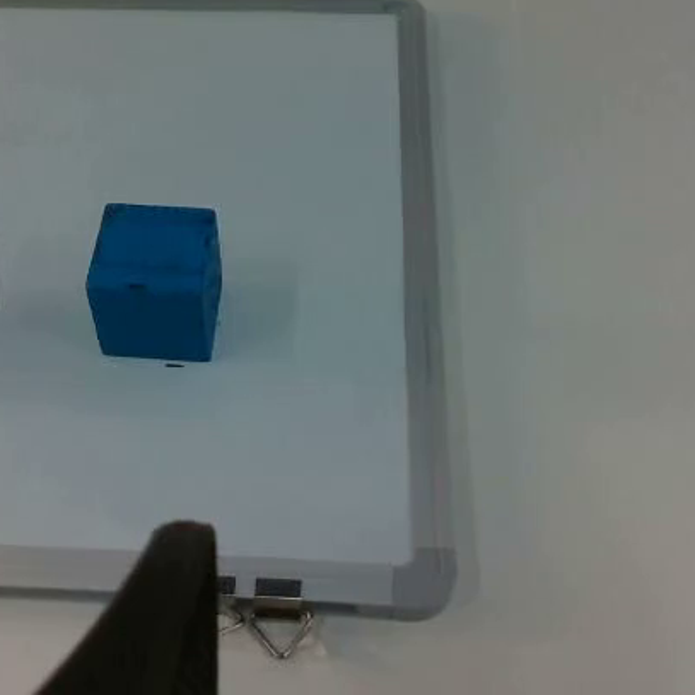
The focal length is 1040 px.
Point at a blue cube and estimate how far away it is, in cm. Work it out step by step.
Location: (154, 272)
Endpoints: (149, 358), (160, 206)
Span in pixels = √((160 - 149)² + (358 - 206)²) = 152 px
Actual span ≈ 6.7 cm
Distance from the camera = focal length · actual span / span in pixels = 1040 · 6.7 / 152 = 45.8 cm
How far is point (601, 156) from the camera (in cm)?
54.3
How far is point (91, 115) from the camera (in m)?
0.57
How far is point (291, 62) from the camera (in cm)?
59.5
